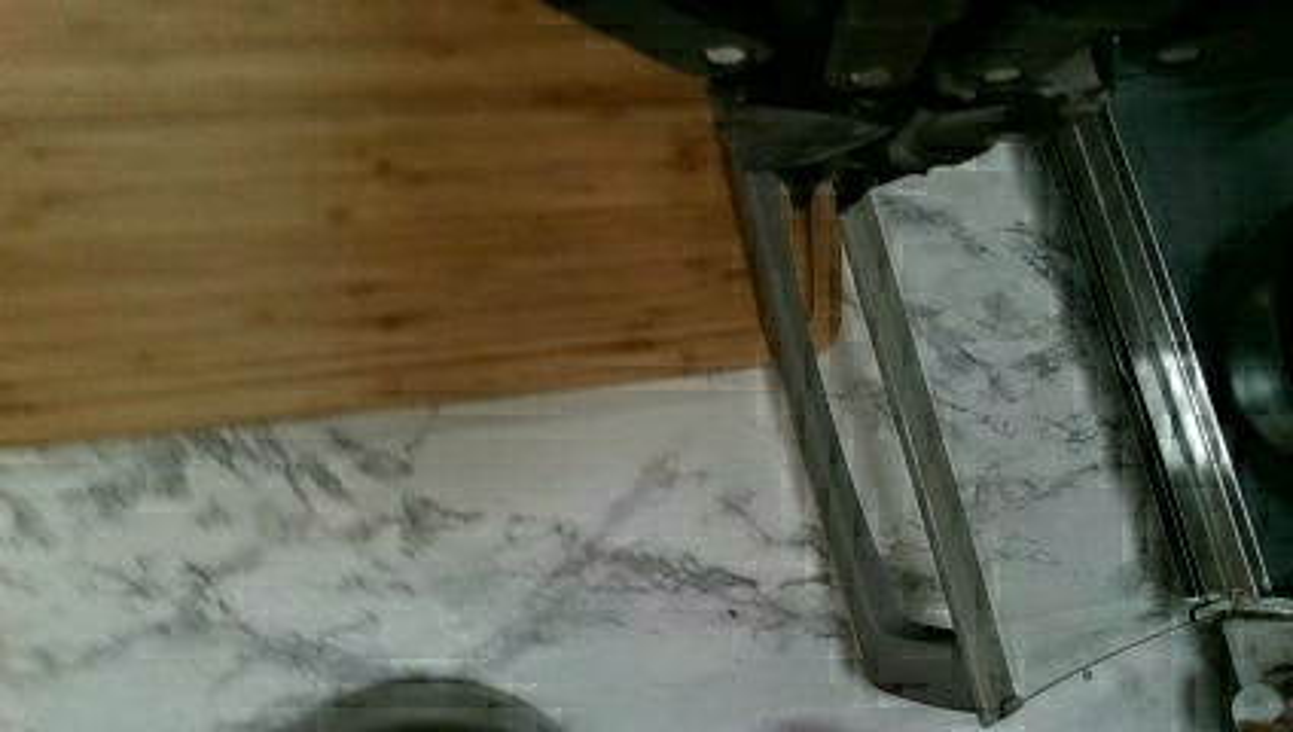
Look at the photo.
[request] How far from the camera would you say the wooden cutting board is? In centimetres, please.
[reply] The depth is 40.0 centimeters.
